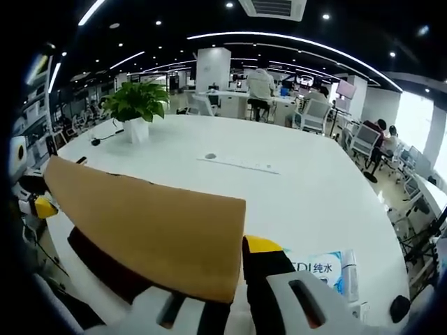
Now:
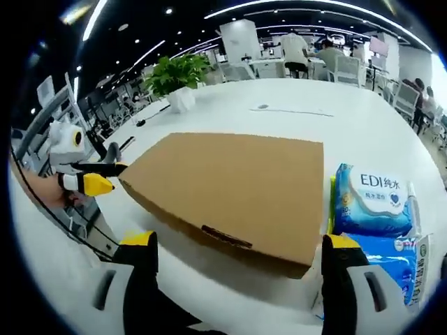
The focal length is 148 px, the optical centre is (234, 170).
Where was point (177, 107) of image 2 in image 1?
[131, 136]
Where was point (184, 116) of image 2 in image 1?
[133, 151]
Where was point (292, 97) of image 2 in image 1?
[243, 146]
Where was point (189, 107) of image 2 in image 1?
[141, 139]
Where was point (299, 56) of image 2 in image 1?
[264, 94]
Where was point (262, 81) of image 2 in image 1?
[218, 120]
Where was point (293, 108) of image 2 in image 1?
[241, 162]
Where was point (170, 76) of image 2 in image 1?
[128, 104]
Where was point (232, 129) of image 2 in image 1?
[174, 181]
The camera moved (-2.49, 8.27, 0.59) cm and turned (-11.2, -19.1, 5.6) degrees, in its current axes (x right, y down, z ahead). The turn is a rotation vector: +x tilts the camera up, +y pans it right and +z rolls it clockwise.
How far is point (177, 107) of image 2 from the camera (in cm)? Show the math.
Same point in image 1: (131, 136)
Lens distortion: too large to triangulate
Estimated depth ~ 69.2 cm
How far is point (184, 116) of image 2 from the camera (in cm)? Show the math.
Same point in image 1: (133, 151)
Lens distortion: too large to triangulate
Estimated depth ~ 64.8 cm
